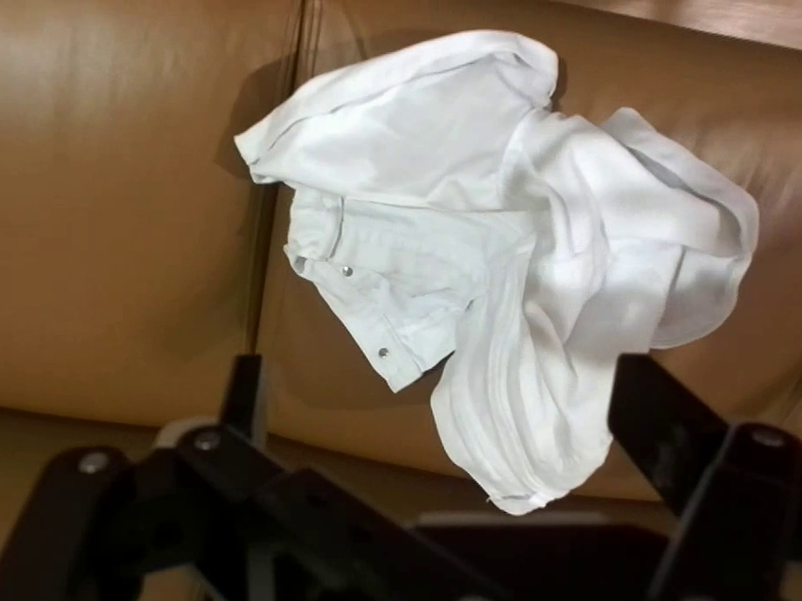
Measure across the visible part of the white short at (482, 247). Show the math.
True size ≈ 30.5 cm
Opposite edges: (361, 350), (640, 115)
Size in pixels = sqrt((640 - 361)^2 + (350 - 115)^2) = 365 px
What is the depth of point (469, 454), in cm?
47.6
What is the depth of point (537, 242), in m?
0.381
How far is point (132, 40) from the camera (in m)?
0.522
